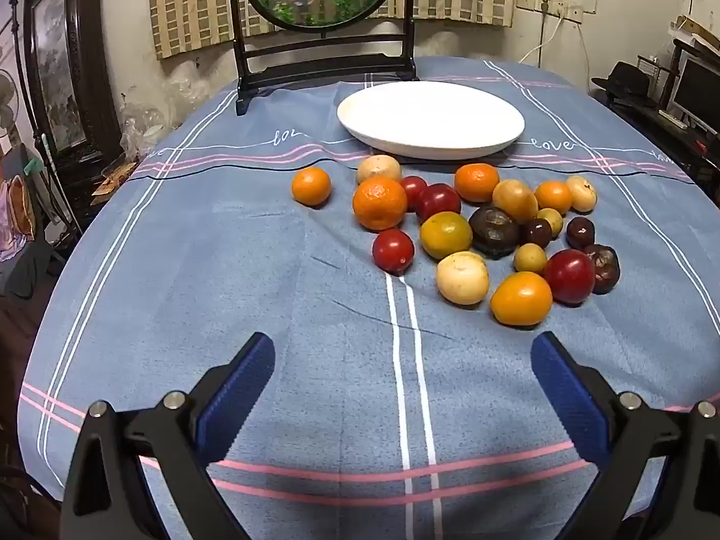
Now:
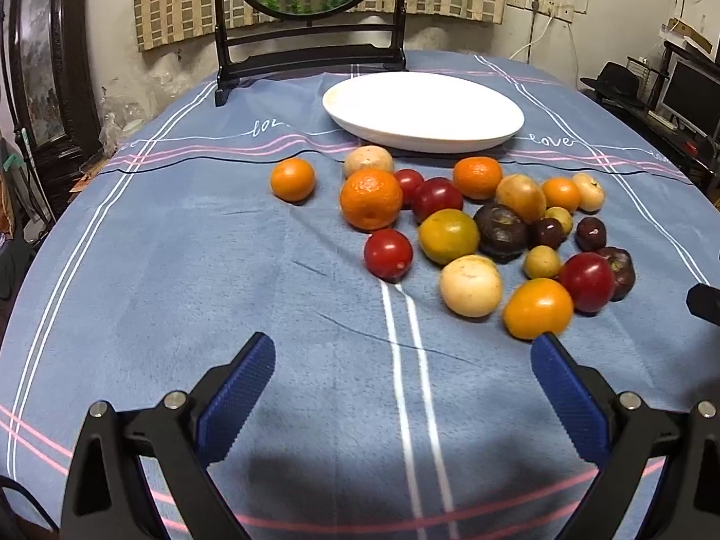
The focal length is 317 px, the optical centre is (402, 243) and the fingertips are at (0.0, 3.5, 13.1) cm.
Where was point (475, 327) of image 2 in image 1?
[466, 313]
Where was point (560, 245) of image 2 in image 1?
[549, 243]
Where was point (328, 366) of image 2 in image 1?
[340, 343]
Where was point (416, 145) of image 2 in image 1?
[422, 153]
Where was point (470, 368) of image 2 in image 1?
[457, 345]
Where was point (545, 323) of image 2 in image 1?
[526, 310]
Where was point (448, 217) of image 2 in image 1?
[444, 219]
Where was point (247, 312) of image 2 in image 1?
[272, 300]
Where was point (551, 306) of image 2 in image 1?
[531, 296]
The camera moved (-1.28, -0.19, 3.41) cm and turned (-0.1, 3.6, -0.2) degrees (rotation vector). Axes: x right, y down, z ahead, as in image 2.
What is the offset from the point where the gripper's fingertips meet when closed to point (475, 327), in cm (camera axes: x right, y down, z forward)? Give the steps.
Match in image 1: (466, 313)
Lens distortion: small
Corrected for the turn = (466, 313) rotated by (0.1, -3.6, 0.2) degrees = (445, 312)
Disparity in x = 445 - 475 = -30 px
Pixels from centre = 445 - 402 = 43 px
Depth = (focal length * move right - pixels from centre * move ahead) / disparity = (317 * (-1.28) - 43 * 3.41) / (-30) = (-405.76 - 146.63) / (-30) = -552.39 / (-30) = 18.4 cm
Right of the camera ~ 4.5 cm
Down from the camera ~ 5.1 cm
From the fingertips = (right, down, depth) - fingertips = (4.5, 5.1, 18.4) - (0.0, 3.5, 13.1) = (4.5, 1.6, 5.3) cm
Would closing now pinch that exact spot? no
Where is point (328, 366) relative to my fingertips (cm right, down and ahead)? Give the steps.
Match in image 1: (340, 343)
Lens distortion: too large to triangulate
Depth by eye ~ 15.6 cm
Right of the camera ~ -3.9 cm
Down from the camera ~ 6.6 cm
From the fingertips = (right, down, depth) - fingertips = (-3.9, 6.6, 15.6) - (0.0, 3.5, 13.1) = (-3.9, 3.1, 2.5) cm
Would closing now pinch that exact spot? no
